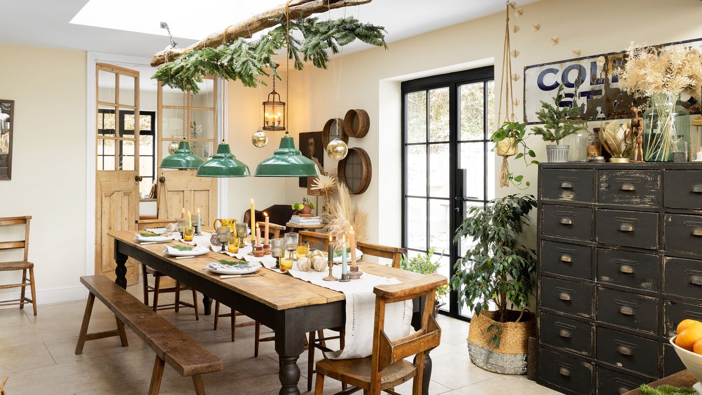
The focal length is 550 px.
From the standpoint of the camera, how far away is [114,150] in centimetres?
625

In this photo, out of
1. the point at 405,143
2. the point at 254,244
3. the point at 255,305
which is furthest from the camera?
the point at 405,143

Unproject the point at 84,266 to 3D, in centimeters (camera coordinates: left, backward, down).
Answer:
(294, -601, 76)

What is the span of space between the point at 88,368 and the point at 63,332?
109cm

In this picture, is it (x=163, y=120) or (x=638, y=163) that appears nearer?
(x=638, y=163)

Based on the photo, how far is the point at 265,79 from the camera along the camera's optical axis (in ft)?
24.1

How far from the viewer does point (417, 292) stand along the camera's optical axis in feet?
8.11

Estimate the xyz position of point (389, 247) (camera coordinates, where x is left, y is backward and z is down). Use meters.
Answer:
(-0.25, -3.52, 0.32)

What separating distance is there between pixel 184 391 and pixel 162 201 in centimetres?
339

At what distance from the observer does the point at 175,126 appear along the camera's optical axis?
21.3 ft

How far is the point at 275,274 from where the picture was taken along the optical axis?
3178 millimetres

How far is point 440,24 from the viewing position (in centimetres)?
473

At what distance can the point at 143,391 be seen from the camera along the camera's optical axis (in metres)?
3.47

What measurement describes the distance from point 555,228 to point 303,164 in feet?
5.56

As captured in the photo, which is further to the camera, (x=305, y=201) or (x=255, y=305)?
(x=305, y=201)

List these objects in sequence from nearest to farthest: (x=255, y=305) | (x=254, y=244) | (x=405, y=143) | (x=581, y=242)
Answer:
(x=255, y=305) < (x=581, y=242) < (x=254, y=244) < (x=405, y=143)

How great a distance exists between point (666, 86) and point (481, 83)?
6.31 feet

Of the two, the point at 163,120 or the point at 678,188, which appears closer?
the point at 678,188

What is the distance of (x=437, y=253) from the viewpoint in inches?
211

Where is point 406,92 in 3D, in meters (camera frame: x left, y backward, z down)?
(-0.57, -5.69, -1.09)

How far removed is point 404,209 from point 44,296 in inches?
155

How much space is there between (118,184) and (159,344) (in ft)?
12.8

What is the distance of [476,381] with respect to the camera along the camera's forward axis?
3.71 metres
